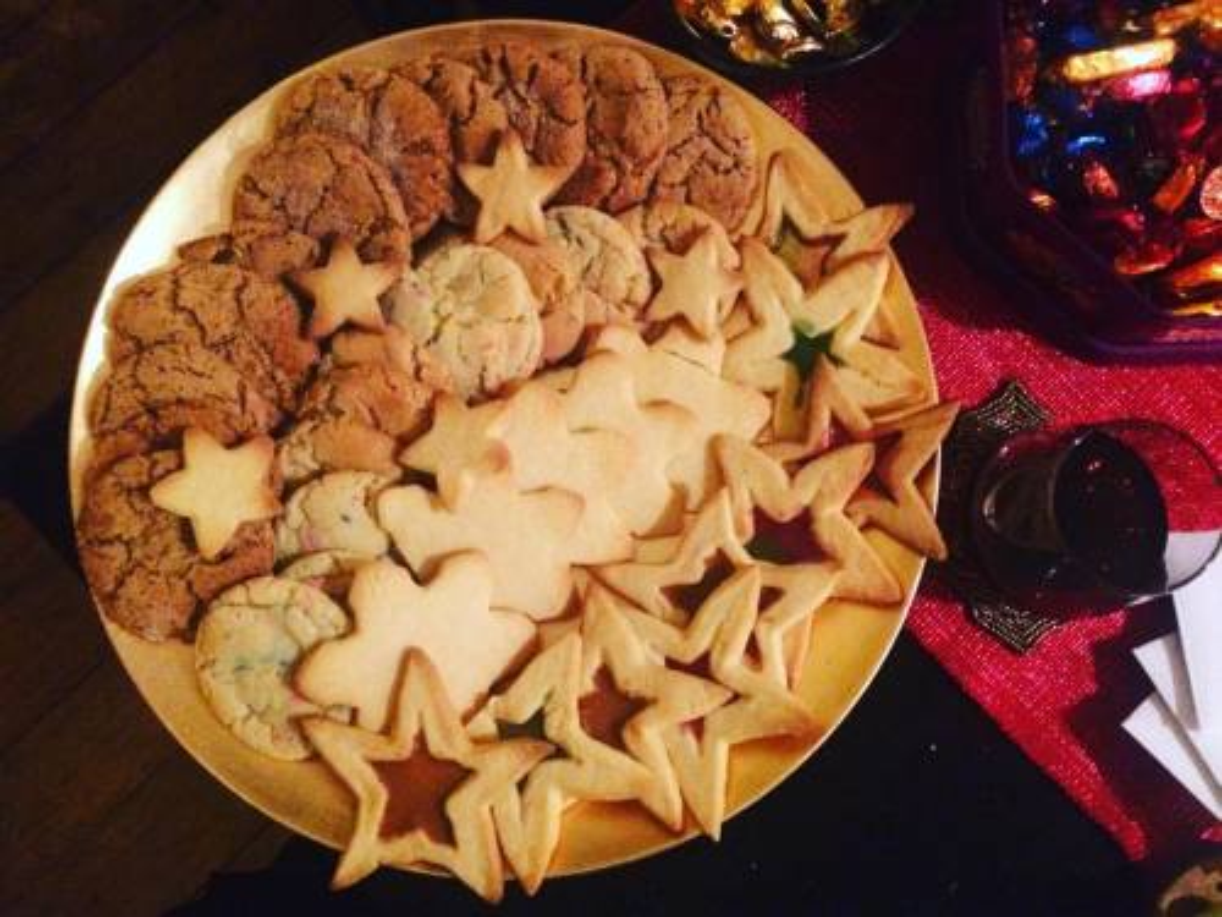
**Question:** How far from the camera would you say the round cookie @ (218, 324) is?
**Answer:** approx. 727mm

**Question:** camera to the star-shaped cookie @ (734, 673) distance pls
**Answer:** approx. 708mm

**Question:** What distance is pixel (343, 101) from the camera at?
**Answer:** approx. 751mm

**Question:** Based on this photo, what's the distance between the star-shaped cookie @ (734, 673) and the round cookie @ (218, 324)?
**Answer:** approx. 236mm

